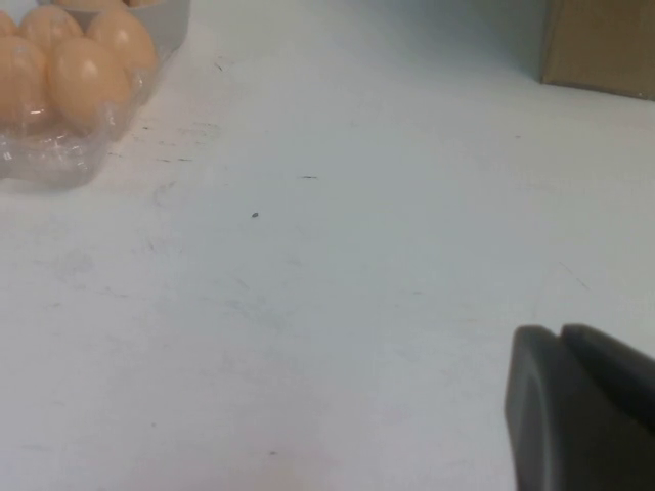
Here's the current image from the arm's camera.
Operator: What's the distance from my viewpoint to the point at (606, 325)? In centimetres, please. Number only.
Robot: 28.1
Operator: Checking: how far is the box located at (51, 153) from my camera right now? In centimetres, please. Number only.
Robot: 36.7
